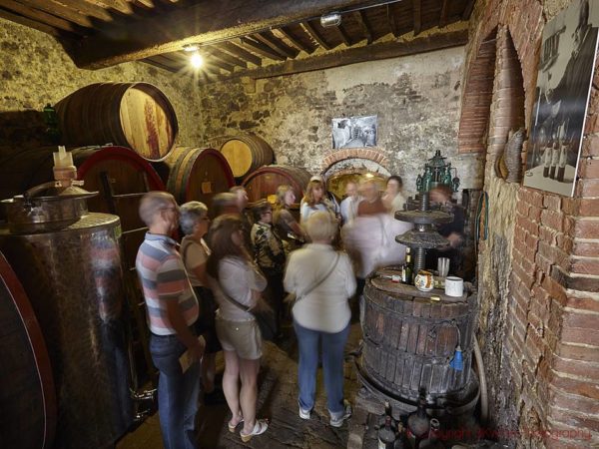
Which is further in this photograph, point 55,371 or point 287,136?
point 287,136

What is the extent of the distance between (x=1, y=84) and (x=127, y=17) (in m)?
1.67

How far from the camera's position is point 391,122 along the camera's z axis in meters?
5.54

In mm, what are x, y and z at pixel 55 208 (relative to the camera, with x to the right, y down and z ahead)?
(-1579, -107, 1836)

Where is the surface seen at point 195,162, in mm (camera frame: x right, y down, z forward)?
(-1404, -840, 3820)

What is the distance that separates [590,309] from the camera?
4.20 feet

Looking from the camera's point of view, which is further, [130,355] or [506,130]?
[506,130]

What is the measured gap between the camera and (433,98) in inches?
205

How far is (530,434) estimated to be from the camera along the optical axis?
5.29ft

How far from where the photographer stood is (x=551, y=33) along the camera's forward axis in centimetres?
161

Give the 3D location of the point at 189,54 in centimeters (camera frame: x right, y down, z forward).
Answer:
(-203, -313, 522)

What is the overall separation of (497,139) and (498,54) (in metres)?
0.86

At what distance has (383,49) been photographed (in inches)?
205

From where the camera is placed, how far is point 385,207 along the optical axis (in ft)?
12.8

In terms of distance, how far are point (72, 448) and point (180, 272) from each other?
1408mm

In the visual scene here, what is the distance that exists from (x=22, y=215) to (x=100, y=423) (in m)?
1.52

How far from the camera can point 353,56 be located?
543 centimetres

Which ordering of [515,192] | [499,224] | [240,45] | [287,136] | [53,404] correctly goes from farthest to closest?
[287,136]
[240,45]
[499,224]
[515,192]
[53,404]

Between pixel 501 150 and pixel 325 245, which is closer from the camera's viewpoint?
pixel 325 245

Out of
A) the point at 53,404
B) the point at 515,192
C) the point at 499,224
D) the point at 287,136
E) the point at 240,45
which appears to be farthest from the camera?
the point at 287,136

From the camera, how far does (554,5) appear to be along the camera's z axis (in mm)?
1614

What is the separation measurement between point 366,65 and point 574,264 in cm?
537

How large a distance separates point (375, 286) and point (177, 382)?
1.70m
